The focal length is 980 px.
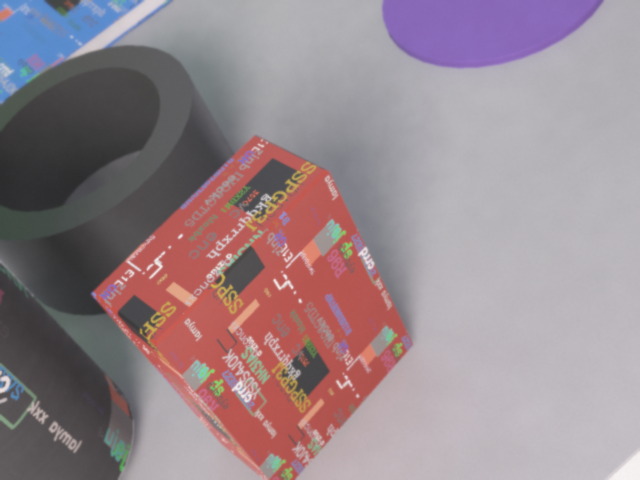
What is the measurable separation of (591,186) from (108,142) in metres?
0.210

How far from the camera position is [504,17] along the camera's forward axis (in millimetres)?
406

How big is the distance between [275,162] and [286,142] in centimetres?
14.1

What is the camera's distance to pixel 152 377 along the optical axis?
1.162ft

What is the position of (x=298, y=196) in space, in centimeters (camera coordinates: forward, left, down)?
(25.9, 0.6, -1.1)

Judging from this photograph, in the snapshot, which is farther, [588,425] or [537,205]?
[537,205]

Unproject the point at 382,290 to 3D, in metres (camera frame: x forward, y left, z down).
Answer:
(0.300, -0.019, 0.015)

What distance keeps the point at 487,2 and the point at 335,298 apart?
0.616ft

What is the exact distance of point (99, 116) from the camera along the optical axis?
0.423 m

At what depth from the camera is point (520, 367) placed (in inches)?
12.06

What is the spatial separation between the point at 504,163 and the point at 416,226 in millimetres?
40

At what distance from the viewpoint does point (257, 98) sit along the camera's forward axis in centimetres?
43.4

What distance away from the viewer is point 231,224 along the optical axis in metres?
0.260

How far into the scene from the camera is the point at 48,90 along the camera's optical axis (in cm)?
40.7

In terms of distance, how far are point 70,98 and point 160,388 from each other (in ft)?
0.451

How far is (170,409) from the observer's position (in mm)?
342

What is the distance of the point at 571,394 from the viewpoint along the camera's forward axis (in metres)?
0.295

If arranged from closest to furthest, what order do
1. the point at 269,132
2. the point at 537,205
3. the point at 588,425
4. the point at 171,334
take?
the point at 171,334
the point at 588,425
the point at 537,205
the point at 269,132

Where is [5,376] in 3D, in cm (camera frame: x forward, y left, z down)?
(27.7, 8.9, 3.8)

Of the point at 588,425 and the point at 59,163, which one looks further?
the point at 59,163

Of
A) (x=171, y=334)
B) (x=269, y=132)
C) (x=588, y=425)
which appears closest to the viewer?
(x=171, y=334)

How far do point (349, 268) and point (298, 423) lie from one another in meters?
0.051
